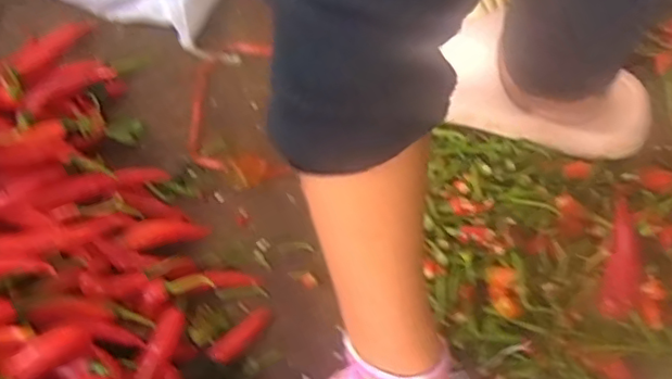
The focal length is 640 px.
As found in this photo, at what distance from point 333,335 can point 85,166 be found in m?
0.246

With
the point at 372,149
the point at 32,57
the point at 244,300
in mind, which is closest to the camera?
the point at 372,149

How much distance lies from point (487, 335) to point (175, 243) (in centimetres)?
25.8

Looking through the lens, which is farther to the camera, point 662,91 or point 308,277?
point 662,91

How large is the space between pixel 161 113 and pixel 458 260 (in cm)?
30.4

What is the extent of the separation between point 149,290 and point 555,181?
0.347 metres

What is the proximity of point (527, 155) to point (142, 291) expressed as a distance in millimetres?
339

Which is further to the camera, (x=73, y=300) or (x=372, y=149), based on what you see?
(x=73, y=300)

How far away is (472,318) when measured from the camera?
0.499 meters

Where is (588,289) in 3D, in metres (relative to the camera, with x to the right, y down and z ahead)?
(0.198, 0.078, 0.507)

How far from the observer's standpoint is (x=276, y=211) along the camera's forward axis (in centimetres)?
54.7

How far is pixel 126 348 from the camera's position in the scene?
45.5 centimetres

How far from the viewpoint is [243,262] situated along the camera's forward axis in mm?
526

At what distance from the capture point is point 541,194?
1.769ft

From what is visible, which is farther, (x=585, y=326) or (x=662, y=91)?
(x=662, y=91)

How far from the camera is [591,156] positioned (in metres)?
0.568

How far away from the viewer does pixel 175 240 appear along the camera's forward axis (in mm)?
521

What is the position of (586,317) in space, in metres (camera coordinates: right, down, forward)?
(0.194, 0.099, 0.499)

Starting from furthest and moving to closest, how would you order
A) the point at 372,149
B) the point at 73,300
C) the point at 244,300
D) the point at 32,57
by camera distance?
the point at 32,57 → the point at 244,300 → the point at 73,300 → the point at 372,149

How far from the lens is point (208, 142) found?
1.887 feet

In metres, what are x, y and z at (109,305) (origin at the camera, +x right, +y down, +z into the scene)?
(-0.168, 0.086, 0.472)

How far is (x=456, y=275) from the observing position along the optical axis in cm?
51.8

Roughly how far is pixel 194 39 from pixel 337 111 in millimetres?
416
